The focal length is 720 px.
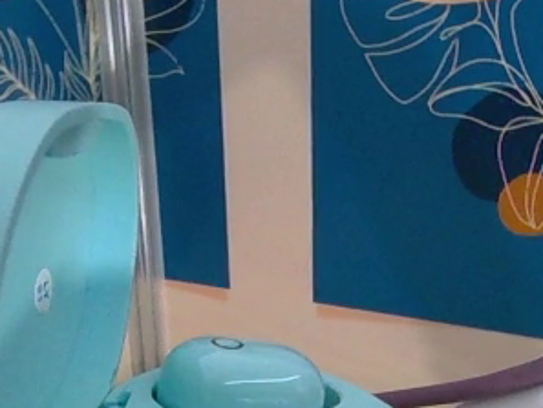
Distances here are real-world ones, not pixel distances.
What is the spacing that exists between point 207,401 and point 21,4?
73.2 cm

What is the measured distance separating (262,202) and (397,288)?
0.595ft

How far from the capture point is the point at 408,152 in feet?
2.410

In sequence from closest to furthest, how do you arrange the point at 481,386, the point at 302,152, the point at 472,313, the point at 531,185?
the point at 481,386 < the point at 531,185 < the point at 472,313 < the point at 302,152

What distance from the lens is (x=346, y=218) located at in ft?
2.563

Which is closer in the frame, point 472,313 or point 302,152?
point 472,313

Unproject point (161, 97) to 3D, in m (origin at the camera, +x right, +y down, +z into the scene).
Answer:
(-0.130, -0.124, 0.860)

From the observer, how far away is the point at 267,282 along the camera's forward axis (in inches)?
33.30

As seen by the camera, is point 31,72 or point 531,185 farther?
point 31,72

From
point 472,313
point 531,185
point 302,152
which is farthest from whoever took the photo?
point 302,152

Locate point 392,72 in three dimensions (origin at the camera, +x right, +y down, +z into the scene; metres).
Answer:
(0.119, -0.129, 0.727)

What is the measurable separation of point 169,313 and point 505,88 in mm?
495

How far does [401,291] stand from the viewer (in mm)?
768

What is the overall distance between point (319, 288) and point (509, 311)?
20.7 cm

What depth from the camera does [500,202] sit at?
0.702 meters

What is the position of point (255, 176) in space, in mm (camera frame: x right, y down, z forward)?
(-19, -30, 825)

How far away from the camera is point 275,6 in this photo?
0.771 meters

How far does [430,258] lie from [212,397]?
0.682 m

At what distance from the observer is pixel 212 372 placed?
8.7 cm

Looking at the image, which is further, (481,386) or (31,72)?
(31,72)

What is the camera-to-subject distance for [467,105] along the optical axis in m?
0.700

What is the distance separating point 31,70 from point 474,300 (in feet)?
1.689

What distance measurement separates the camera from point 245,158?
0.825 meters
